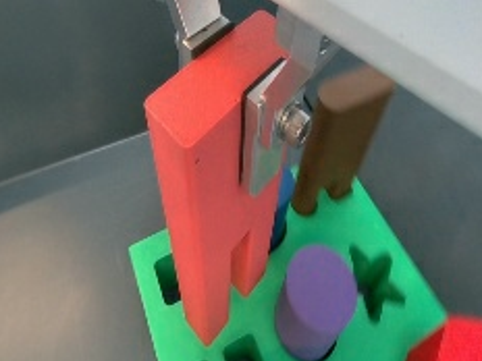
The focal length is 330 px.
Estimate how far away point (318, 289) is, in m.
0.223
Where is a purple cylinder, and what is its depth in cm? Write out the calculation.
Position in the image: (316, 301)
Opposite edges: (282, 294), (351, 315)
Size in pixels = sqrt((351 - 282)^2 + (315 - 294)^2) = 72 px
True size: about 4.7 cm
Depth = focal length * true size / size in pixels = 330 * 4.7 / 72 = 21.5 cm
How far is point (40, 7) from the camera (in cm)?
30.9
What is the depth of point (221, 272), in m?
0.188
